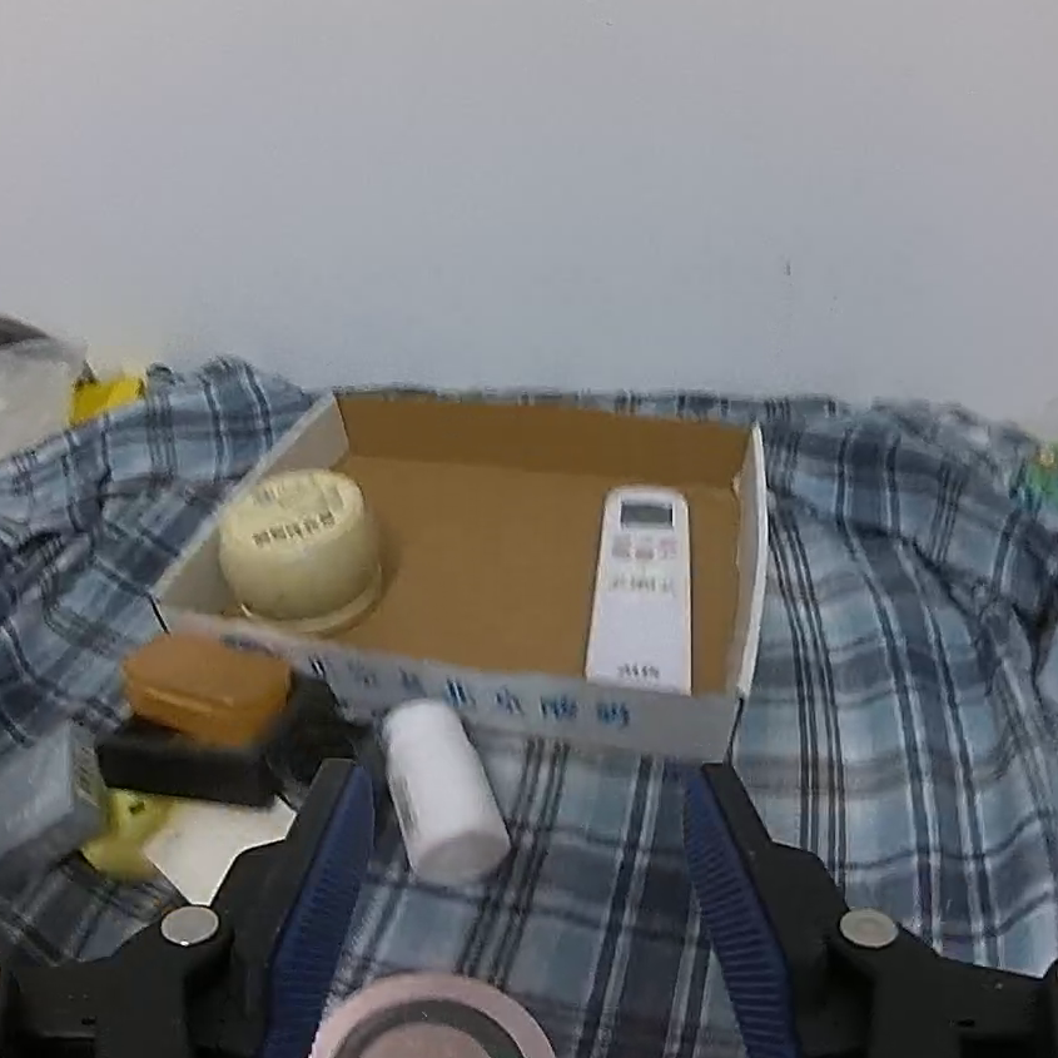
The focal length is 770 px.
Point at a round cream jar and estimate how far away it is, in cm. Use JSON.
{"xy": [301, 547], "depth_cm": 30.5}
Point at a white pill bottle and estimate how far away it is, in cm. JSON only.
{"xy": [445, 791], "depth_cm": 23.5}
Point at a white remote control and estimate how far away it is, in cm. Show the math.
Location: (639, 585)
Edges: (595, 586), (692, 592)
Size in pixels = sqrt((692 - 595)**2 + (592 - 586)**2) = 97 px
Actual size ~ 4.1 cm
Distance from the camera = focal length * actual size / size in pixels = 770 * 4.1 / 97 = 32.5 cm
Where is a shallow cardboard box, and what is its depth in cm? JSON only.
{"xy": [523, 698], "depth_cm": 26.7}
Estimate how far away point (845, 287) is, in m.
0.413
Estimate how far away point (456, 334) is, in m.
0.487
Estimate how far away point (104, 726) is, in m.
0.297
